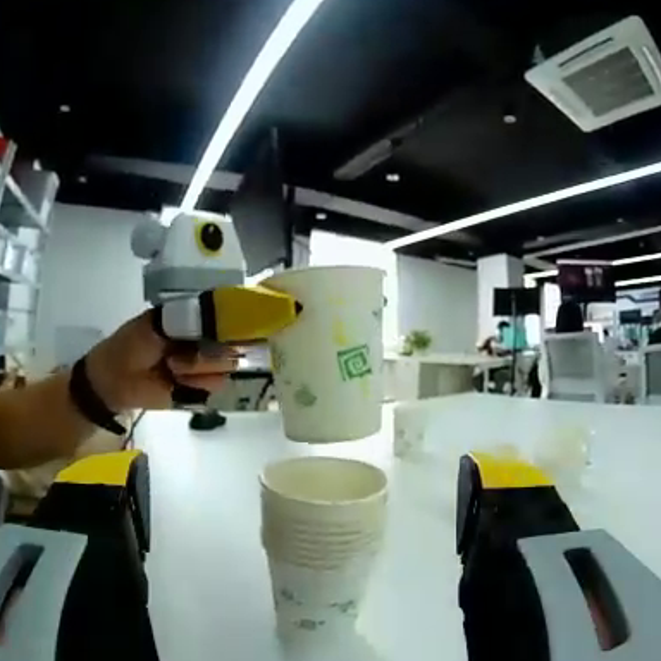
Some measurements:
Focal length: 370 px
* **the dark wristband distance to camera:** 29 centimeters
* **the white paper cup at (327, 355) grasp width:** 6 centimeters
